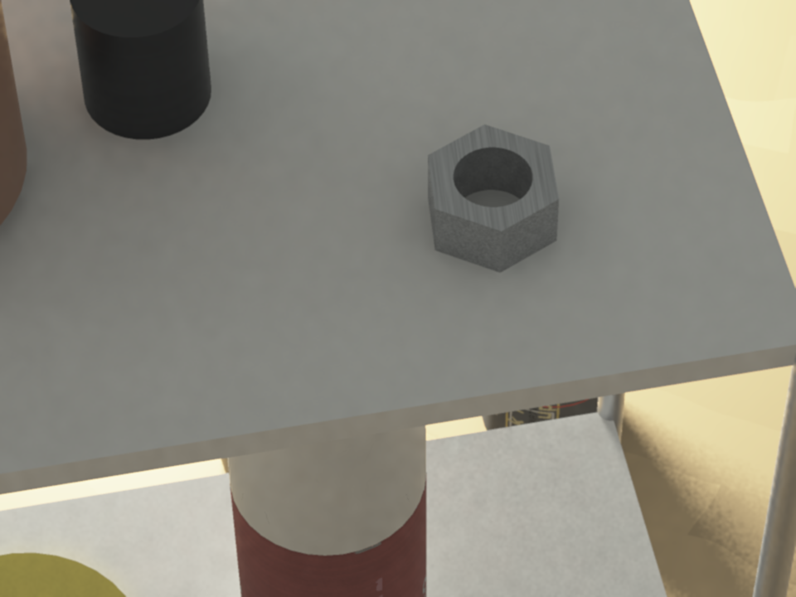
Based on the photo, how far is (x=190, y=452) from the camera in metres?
0.681

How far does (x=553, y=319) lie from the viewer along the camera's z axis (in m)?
0.701

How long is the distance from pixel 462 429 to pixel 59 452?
63.9 centimetres

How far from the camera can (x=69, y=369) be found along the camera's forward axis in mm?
692

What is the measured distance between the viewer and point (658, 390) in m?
1.318

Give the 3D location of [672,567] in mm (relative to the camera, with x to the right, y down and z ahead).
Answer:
(126, 123, 1255)

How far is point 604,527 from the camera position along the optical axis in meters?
0.959

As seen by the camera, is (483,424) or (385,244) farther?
(483,424)

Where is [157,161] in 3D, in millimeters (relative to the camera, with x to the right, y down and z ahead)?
(-65, -37, 736)

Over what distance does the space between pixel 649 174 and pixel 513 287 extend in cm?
5.4

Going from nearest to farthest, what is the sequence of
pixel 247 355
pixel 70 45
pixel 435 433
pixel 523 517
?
1. pixel 247 355
2. pixel 70 45
3. pixel 523 517
4. pixel 435 433

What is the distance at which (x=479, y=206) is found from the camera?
703 mm

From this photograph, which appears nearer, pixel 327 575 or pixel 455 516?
pixel 327 575

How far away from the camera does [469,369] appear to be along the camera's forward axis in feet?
2.268

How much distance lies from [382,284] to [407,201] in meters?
0.029

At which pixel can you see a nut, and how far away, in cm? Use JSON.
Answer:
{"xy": [497, 171], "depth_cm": 72.2}

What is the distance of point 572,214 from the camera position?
72.3 cm

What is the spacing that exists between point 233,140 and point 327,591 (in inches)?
6.37
